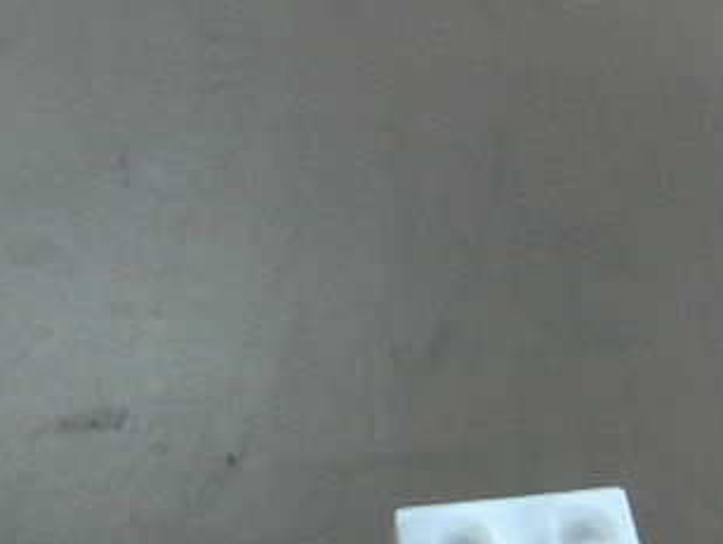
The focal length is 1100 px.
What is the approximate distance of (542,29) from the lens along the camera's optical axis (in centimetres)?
22.9

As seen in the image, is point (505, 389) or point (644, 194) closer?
point (505, 389)

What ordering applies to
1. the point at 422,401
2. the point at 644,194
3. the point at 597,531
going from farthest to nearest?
the point at 644,194 → the point at 422,401 → the point at 597,531

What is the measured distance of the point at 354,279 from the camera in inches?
7.59

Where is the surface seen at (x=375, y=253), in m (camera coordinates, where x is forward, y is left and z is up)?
(0.196, -0.002, 0.003)

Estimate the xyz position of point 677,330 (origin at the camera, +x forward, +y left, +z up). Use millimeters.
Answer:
(187, -53, -10)

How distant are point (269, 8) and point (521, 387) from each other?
4.02 inches

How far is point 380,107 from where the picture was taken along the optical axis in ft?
0.708

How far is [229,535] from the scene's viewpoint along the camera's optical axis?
166mm

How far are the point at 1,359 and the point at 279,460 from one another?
0.051 meters

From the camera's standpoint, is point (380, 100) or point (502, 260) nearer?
point (502, 260)

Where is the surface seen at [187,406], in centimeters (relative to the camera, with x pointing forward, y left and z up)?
(17.8, 2.8, -2.2)

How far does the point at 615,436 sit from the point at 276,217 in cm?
7.1

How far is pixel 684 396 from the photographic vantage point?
0.180 meters

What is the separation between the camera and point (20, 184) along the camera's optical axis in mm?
205

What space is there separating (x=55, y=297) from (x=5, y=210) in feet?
0.075

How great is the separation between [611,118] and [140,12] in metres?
0.100

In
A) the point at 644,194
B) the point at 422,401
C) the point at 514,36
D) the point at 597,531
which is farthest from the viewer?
the point at 514,36

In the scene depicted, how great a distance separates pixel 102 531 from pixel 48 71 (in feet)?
0.329

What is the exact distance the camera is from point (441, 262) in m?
0.195

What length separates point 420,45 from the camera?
0.226 m

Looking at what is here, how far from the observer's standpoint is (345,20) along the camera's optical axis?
23.0cm
